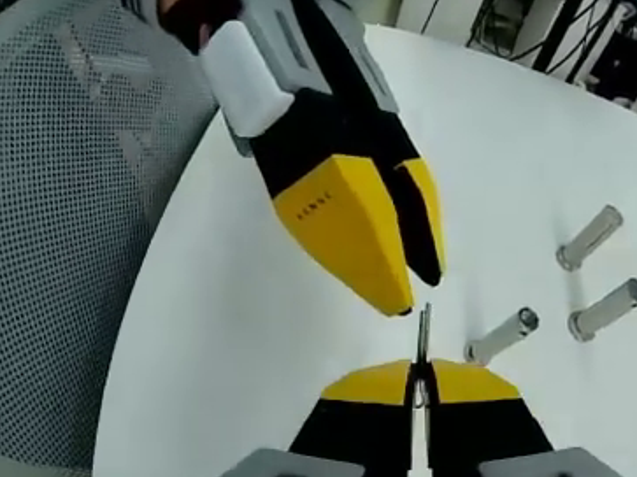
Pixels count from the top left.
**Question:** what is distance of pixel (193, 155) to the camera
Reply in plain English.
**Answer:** The estimated depth of pixel (193, 155) from the camera is 11.1 in.

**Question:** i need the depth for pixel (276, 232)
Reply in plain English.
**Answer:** Pixel (276, 232) is at a depth of 9.9 in.

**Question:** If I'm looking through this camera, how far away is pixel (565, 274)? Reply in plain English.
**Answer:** Looking through the camera, pixel (565, 274) is about 9.8 in away.

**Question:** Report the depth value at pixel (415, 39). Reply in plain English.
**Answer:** Relative to the camera, pixel (415, 39) sits at a depth of 16.8 in.

